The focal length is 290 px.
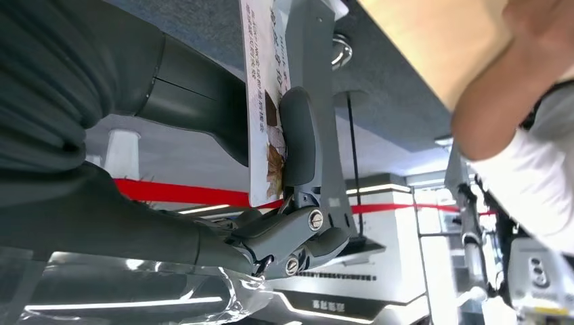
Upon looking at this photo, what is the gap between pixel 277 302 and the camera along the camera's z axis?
630.7cm

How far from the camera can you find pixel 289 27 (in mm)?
1200

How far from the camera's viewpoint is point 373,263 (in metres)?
5.404

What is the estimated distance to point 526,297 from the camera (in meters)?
1.452

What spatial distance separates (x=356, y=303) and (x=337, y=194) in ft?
16.708

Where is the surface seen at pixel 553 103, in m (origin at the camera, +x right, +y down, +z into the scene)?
(0.640, -0.150, 0.691)

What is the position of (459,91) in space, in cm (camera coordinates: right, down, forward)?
(28.8, -12.5, 48.1)

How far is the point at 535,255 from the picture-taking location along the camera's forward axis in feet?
4.765

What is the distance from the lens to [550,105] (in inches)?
27.55

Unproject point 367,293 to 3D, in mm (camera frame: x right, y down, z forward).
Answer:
(1509, 2352, 5352)

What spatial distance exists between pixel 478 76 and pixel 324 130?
0.732 m

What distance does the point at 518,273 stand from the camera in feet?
4.869

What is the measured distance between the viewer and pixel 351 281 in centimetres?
554.8

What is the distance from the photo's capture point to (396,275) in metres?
5.189
